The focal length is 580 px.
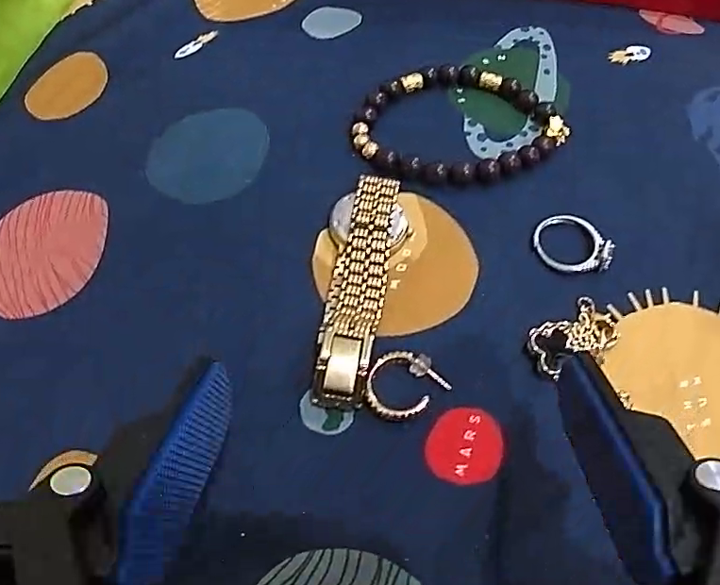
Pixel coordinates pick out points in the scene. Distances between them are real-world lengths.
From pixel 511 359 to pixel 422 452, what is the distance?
0.113 ft

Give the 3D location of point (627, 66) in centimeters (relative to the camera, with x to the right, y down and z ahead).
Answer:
(11.1, -9.0, 20.7)

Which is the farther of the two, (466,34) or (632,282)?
(466,34)

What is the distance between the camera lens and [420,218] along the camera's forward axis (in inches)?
6.68

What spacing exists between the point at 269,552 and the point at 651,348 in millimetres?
114

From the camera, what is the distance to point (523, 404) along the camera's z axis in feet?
0.466

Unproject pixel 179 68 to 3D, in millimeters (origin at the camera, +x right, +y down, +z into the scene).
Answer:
(-70, -84, 203)

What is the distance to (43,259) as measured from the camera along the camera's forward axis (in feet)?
0.520

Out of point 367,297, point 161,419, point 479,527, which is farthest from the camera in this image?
point 367,297

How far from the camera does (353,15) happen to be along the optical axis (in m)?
0.221

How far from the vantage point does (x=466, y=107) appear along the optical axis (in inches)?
7.65

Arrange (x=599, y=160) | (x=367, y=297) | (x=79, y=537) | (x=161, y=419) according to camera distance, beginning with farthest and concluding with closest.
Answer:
1. (x=599, y=160)
2. (x=367, y=297)
3. (x=161, y=419)
4. (x=79, y=537)

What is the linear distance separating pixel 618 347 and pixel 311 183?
0.103 metres

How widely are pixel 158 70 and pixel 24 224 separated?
0.080m

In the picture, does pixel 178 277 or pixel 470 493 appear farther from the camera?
pixel 178 277

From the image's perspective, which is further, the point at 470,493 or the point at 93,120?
the point at 93,120

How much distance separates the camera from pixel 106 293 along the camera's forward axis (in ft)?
0.505

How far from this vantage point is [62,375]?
5.55 inches

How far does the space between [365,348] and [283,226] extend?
0.048 metres

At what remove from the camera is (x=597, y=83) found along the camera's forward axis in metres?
0.202

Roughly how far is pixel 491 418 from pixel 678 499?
69 millimetres

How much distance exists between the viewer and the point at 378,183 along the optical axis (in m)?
0.169

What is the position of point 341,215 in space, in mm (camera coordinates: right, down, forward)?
(-5, -22, 167)
